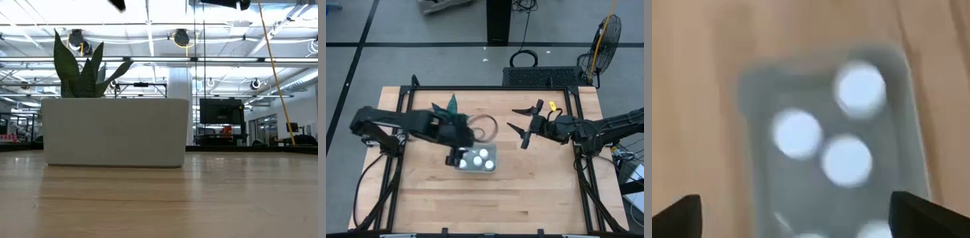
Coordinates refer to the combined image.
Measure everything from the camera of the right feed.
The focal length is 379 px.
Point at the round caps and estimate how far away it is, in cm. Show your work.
Location: (847, 159)
Endpoints: (829, 143), (865, 180)
Size in pixels = √((865 − 829)² + (180 − 143)²) = 52 px
True size ≈ 3.8 cm
Depth = focal length × true size ÷ size in pixels = 379 × 3.8 ÷ 52 = 27.7 cm
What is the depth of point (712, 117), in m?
0.388
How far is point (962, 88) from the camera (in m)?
0.337
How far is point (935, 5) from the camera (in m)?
0.350
